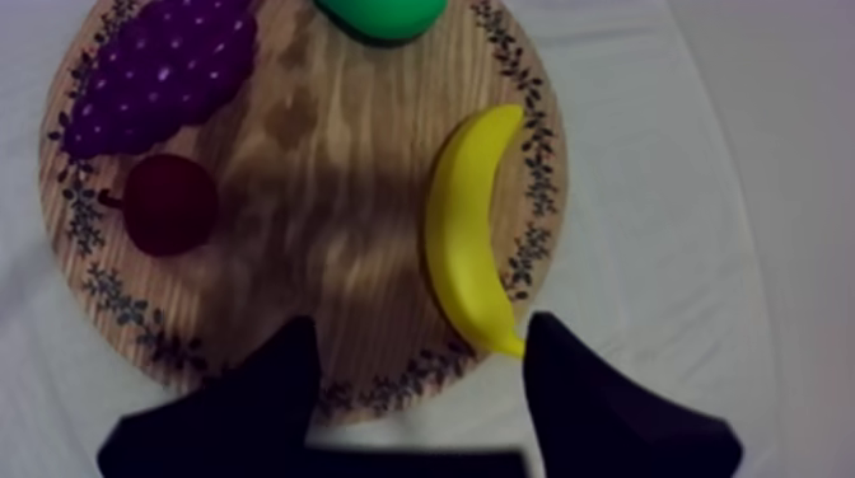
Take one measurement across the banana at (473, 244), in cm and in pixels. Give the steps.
Actual size ≈ 11.9 cm
Edge pixels: (473, 116), (473, 343)
Apparent size = 343 - 116 = 227 px
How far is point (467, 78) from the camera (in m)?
0.286
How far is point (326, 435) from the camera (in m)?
0.239
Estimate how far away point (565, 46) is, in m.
0.325
